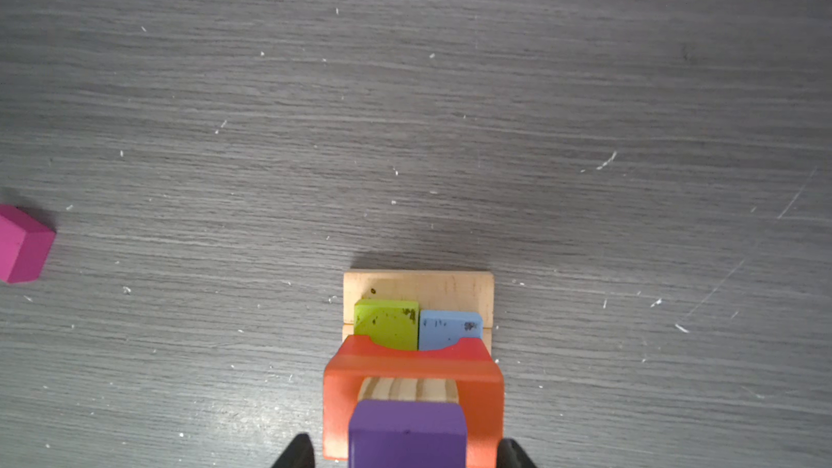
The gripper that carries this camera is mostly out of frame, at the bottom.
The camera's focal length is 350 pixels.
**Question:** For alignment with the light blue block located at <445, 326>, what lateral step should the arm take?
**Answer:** 1.8 cm to the right

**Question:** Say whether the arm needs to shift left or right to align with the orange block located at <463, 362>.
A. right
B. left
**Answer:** A

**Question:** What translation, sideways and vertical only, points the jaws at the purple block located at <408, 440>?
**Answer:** 0.1 cm to the right; 1.0 cm up

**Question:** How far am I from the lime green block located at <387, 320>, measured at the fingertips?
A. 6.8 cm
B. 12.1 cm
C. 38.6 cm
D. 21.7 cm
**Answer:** A

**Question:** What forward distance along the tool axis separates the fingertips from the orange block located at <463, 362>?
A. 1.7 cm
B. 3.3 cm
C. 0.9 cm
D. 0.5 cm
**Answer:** B

